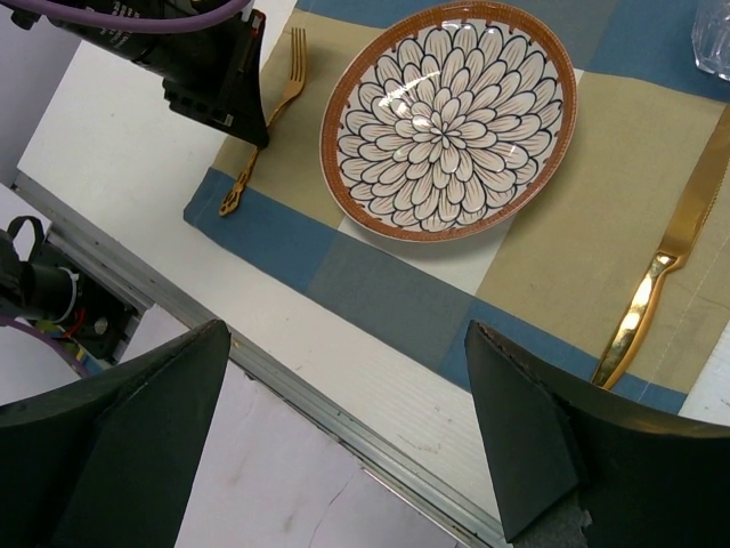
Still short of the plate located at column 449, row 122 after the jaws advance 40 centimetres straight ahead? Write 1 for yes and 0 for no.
0
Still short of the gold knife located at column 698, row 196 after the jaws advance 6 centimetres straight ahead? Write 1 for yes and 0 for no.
1
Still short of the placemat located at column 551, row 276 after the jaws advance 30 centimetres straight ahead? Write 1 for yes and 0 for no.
0
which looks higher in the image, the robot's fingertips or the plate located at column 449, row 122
the plate located at column 449, row 122
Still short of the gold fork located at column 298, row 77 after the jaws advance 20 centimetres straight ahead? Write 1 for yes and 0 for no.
1
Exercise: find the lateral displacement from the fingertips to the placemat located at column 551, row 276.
right: 14.1 centimetres
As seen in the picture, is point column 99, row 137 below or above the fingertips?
above
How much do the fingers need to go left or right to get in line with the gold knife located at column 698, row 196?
right: 22.9 centimetres
